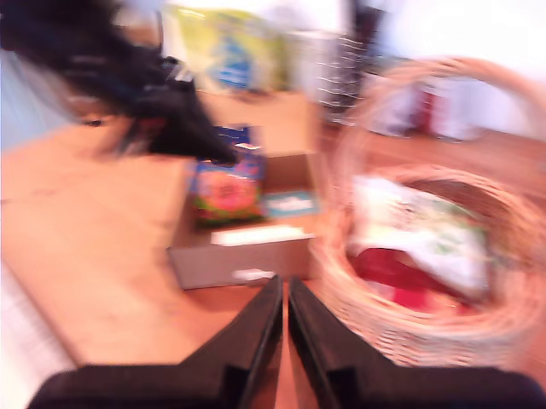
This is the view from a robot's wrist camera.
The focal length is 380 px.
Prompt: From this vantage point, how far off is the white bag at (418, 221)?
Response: 0.342 m.

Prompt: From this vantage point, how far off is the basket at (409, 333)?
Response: 0.262 m.

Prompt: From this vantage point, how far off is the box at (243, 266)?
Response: 0.434 m.

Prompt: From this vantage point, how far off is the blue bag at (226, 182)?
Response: 0.552 m.

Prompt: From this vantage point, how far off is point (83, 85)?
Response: 0.284 m.

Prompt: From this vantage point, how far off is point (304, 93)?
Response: 0.785 m.

